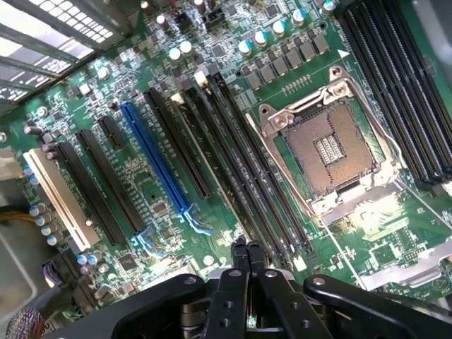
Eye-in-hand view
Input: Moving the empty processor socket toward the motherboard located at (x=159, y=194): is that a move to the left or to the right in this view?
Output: left
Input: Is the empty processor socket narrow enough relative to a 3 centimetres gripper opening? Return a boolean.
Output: false
